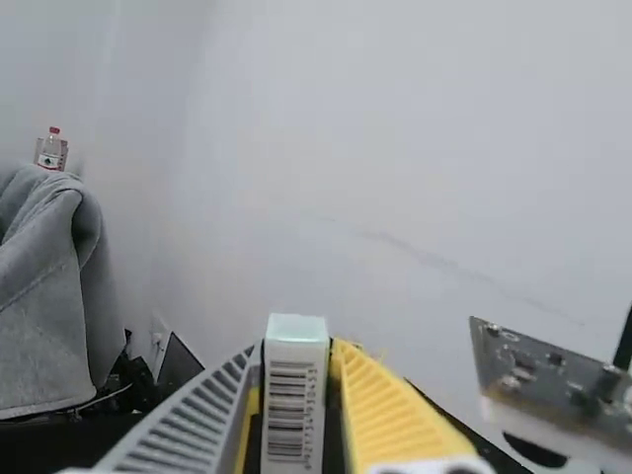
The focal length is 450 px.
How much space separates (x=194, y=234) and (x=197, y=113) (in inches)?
12.85

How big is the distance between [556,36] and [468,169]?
0.659ft

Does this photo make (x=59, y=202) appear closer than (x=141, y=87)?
Yes

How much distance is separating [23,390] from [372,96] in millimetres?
683

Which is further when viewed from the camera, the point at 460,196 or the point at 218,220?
the point at 218,220

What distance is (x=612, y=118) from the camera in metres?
0.529

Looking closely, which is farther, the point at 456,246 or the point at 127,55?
the point at 127,55

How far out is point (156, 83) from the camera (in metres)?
1.376

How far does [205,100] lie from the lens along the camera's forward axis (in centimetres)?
118.2

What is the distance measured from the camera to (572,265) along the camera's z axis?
0.556 metres

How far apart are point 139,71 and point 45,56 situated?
312 millimetres

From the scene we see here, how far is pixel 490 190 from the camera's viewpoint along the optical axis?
640 mm

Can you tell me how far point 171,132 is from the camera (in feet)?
4.224

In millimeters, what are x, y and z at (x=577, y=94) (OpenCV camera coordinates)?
(338, -175, 560)

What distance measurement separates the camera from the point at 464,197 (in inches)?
26.36

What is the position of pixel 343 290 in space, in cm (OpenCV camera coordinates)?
(6.8, 10.3, 81.8)

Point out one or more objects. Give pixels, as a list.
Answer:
- white barcoded block [293, 416]

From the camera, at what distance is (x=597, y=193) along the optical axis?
0.535 m
